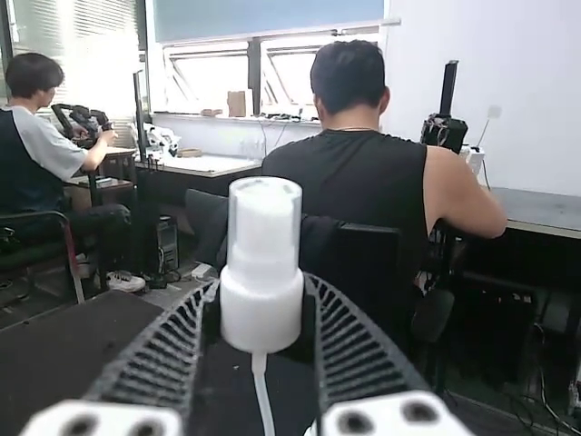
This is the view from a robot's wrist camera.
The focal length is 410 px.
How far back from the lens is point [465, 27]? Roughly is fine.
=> About 184 cm.
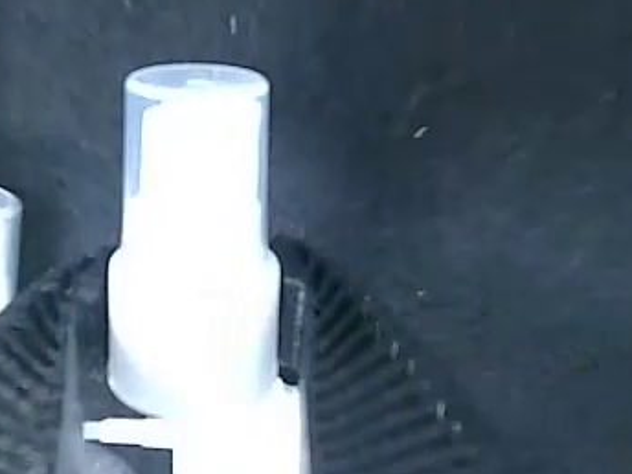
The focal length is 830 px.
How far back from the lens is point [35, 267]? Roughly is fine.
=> About 16 cm.
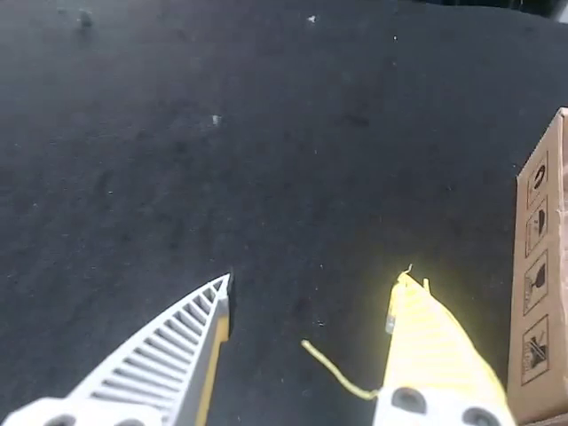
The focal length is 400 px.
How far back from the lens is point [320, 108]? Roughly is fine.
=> About 28 cm.
